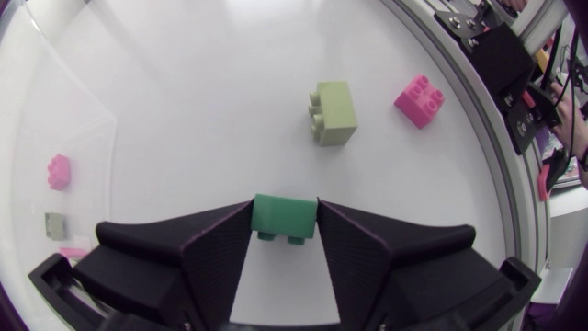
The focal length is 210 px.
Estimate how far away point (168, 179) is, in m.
0.136
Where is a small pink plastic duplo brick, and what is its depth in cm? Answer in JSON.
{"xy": [419, 101], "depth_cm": 12.9}
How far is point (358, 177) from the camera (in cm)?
13.3
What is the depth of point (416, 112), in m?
0.134
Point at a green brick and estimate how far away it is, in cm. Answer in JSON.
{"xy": [285, 216], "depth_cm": 9.7}
